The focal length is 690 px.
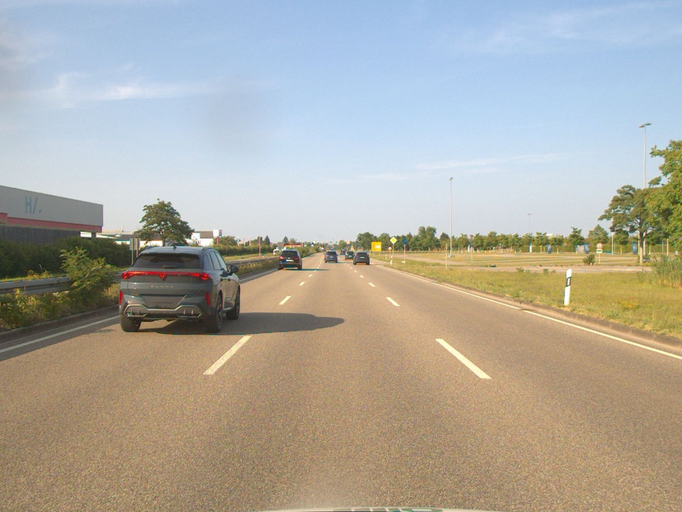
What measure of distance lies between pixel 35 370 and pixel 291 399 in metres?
3.84

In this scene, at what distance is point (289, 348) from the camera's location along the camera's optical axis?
1117cm

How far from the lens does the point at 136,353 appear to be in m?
10.5

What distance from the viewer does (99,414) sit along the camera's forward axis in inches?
260

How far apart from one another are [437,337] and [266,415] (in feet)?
22.4

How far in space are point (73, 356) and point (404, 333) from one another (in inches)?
239

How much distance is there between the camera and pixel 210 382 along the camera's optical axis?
27.3 feet

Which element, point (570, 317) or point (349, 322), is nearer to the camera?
point (349, 322)

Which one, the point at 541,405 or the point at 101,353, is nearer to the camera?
the point at 541,405

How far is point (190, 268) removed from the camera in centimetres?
1162

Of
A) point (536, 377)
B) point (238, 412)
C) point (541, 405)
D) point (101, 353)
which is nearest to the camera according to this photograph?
point (238, 412)

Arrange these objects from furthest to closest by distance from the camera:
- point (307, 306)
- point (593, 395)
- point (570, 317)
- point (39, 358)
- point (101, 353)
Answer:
point (307, 306), point (570, 317), point (101, 353), point (39, 358), point (593, 395)

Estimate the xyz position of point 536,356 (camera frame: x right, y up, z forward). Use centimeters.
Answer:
(303, -149, 1063)

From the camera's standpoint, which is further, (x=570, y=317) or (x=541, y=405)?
(x=570, y=317)

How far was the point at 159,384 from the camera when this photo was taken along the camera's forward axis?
26.6 feet

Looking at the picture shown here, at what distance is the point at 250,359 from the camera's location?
9.91m

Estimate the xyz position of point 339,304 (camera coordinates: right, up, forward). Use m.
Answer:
(-0.03, -1.38, 20.84)

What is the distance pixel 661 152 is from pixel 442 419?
43.0 metres

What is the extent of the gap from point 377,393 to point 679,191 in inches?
1454

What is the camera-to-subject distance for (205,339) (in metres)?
12.1

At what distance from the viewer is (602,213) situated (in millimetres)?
74722

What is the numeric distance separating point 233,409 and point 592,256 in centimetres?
7580

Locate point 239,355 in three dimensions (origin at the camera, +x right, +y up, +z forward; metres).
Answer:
(-1.53, -1.42, 10.43)
